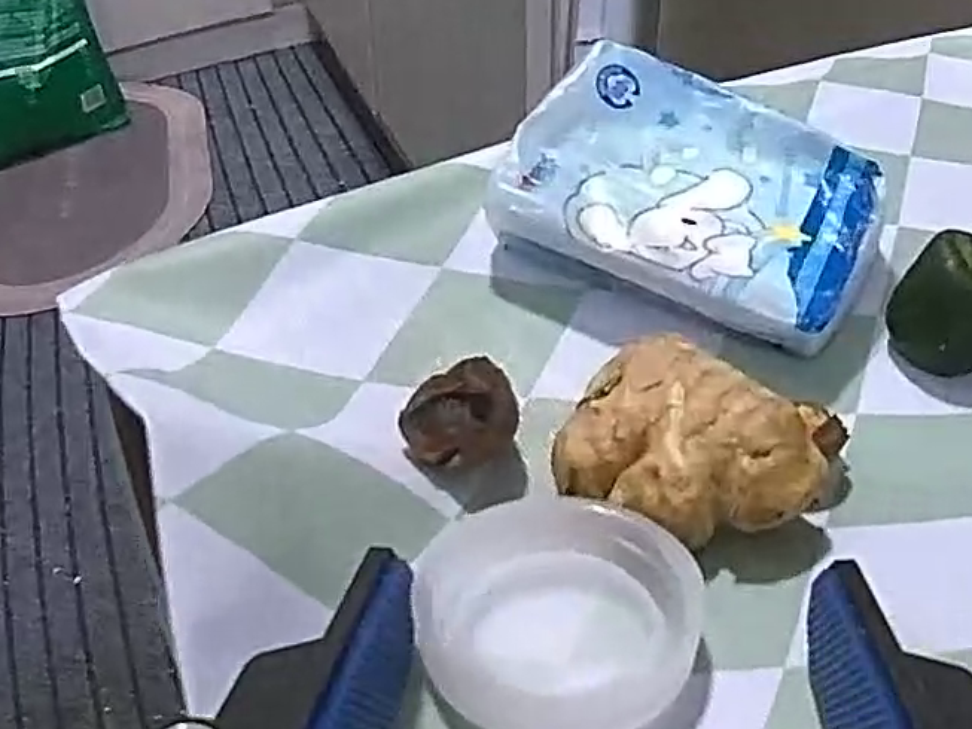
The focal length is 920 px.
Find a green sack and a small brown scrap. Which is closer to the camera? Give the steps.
Green sack: at (17, 14), depth ≈ 99.1 cm
Small brown scrap: at (459, 411), depth ≈ 15.6 cm
Depths: 15.6 < 99.1
Answer: small brown scrap
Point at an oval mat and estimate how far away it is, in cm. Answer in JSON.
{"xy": [76, 222], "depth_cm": 97.6}
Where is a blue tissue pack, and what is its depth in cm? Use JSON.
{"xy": [701, 229], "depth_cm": 18.3}
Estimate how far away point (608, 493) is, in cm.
14.5
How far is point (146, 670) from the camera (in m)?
0.569
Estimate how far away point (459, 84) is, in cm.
73.2
